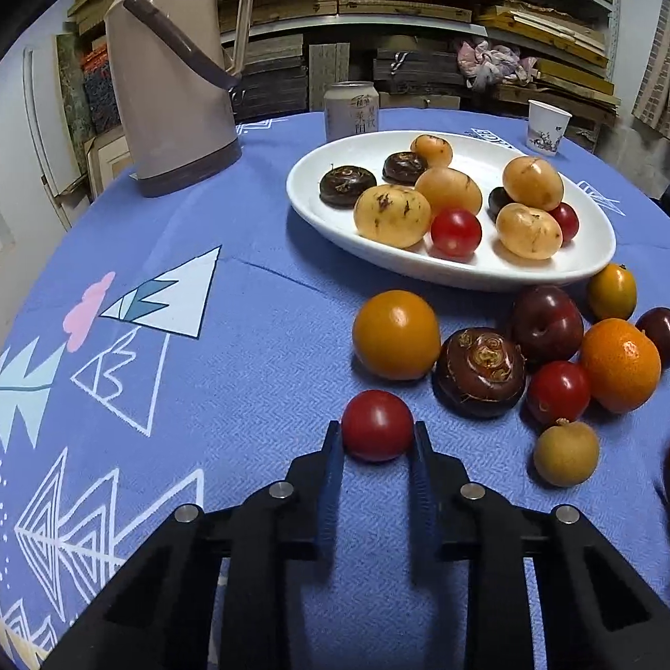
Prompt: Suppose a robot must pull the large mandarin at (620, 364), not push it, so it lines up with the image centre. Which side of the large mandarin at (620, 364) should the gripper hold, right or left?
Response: left

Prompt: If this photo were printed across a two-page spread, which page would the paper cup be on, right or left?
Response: right

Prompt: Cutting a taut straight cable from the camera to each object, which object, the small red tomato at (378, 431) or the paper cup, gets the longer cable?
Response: the paper cup

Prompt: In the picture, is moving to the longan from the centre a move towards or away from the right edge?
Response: towards

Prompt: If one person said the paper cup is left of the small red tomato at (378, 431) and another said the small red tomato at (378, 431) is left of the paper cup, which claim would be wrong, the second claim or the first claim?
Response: the first claim

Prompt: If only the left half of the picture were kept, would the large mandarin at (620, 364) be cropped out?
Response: yes

